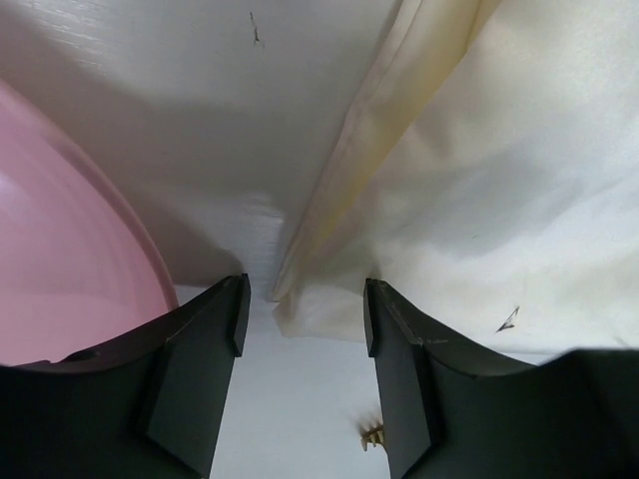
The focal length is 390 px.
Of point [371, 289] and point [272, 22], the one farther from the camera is point [371, 289].
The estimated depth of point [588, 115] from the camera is 0.13 m.
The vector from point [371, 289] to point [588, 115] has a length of 0.09 m.
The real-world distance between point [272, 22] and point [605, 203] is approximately 0.15 m.
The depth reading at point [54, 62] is 0.09 m.
